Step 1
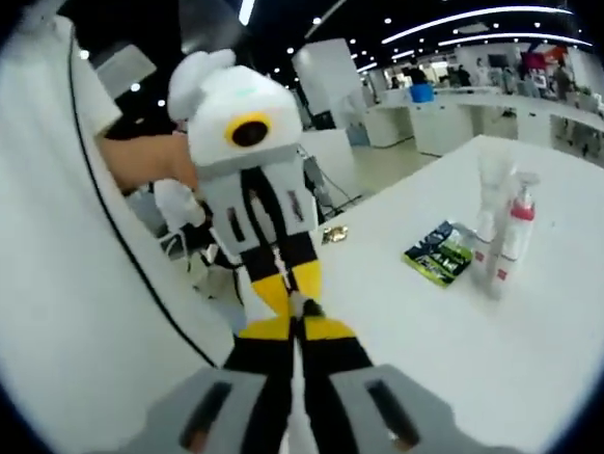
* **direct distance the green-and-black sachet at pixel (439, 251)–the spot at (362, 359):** 0.35 m
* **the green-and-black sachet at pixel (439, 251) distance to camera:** 0.33 m
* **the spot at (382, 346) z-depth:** 0.24 m
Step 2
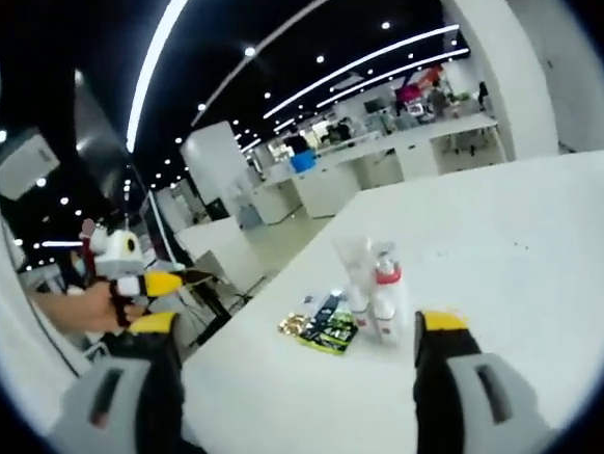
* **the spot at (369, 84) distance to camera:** 4.97 m
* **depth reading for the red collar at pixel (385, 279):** 0.29 m
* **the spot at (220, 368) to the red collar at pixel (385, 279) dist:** 0.40 m
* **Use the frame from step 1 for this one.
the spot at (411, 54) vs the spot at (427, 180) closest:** the spot at (427, 180)
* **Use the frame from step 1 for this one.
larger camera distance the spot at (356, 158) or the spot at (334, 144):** the spot at (356, 158)
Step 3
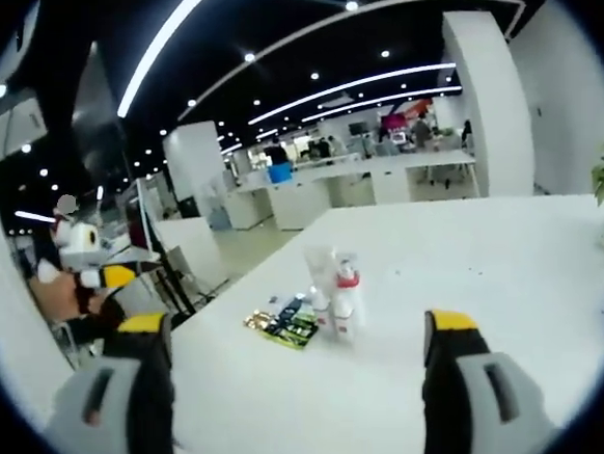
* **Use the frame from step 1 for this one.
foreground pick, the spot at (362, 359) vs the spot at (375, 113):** the spot at (362, 359)
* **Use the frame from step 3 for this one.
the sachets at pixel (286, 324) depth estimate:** 0.45 m
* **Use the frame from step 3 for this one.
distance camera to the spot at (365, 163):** 2.89 m
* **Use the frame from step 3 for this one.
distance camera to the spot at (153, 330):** 0.08 m
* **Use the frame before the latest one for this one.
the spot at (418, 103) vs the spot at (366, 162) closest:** the spot at (366, 162)
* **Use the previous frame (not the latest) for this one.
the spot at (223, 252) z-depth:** 1.98 m
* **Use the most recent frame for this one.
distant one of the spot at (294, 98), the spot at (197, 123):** the spot at (294, 98)
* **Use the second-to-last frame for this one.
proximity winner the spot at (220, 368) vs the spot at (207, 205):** the spot at (220, 368)
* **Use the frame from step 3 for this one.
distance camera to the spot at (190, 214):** 4.30 m
